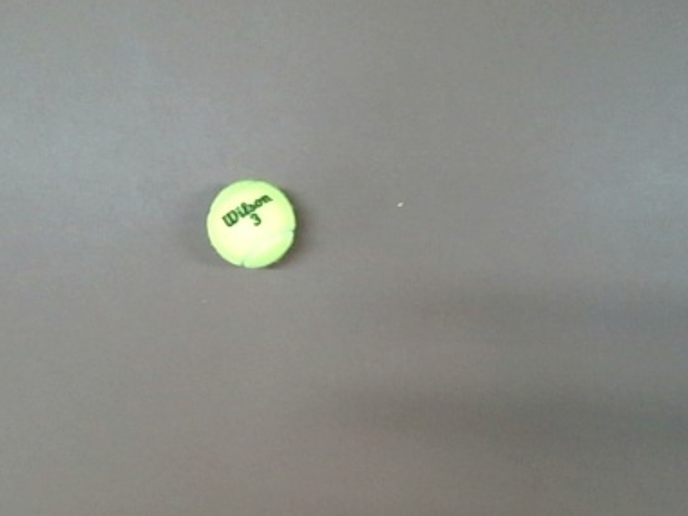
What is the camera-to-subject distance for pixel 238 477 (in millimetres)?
603

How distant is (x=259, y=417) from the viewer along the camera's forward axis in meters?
0.601

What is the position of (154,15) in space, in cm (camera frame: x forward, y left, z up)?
(58.1, 15.4, 19.6)

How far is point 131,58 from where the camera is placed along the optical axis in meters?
0.582

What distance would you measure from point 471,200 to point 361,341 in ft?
0.488

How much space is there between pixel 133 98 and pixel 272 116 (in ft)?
0.381

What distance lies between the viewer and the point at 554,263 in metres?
0.606

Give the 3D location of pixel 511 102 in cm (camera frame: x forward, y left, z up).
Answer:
(59.7, -13.4, 12.4)

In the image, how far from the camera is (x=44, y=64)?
57.9 cm

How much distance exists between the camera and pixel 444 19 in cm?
59.2

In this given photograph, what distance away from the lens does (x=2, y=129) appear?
0.580 m

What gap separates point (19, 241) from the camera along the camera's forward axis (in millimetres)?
585

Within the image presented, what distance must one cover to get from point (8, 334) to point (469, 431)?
0.413 meters

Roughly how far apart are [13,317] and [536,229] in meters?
0.453

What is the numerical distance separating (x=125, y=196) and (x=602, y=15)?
41.2 cm

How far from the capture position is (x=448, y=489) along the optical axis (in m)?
0.611

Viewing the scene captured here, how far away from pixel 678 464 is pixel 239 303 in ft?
1.334

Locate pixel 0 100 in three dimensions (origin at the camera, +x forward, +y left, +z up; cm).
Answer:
(57.8, 28.6, 13.1)
